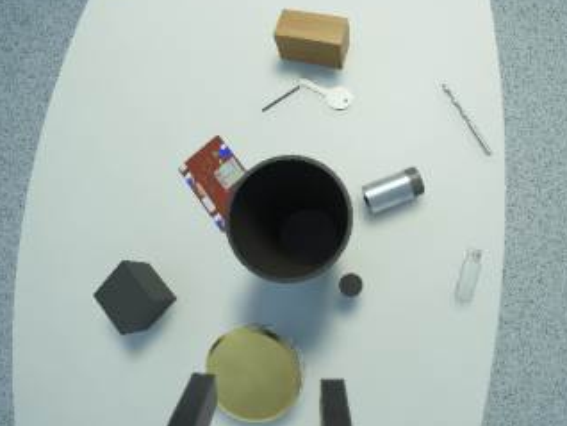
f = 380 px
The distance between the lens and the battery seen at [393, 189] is 12.2 inches.
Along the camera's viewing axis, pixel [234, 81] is 15.2 inches out.
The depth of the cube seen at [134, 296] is 12.3 inches.
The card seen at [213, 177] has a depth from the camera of 14.5 inches.
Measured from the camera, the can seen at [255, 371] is 11.6 inches away.
